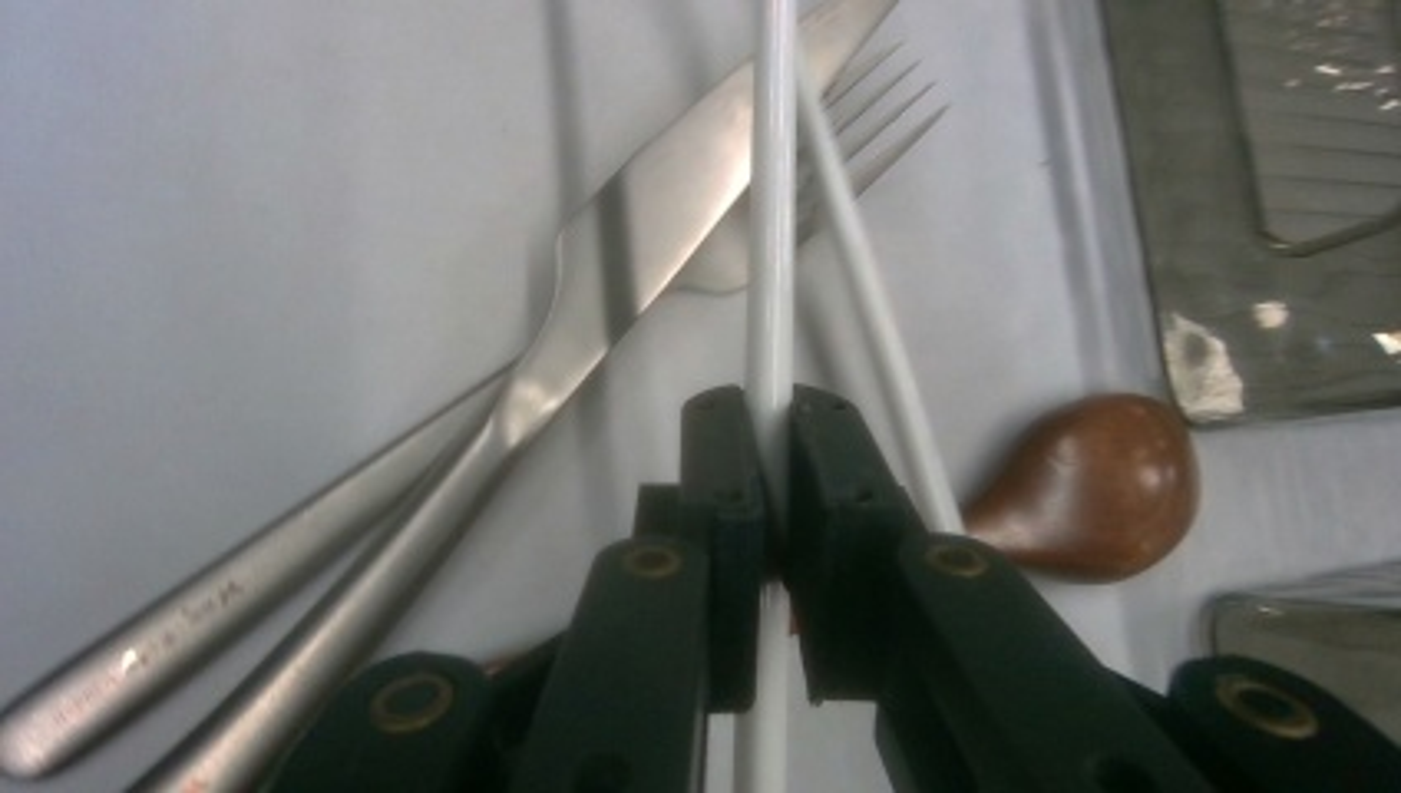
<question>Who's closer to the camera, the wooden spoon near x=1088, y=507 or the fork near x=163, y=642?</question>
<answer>The fork.</answer>
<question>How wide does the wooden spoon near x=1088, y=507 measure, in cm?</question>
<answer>Approx. 4.0 cm.</answer>
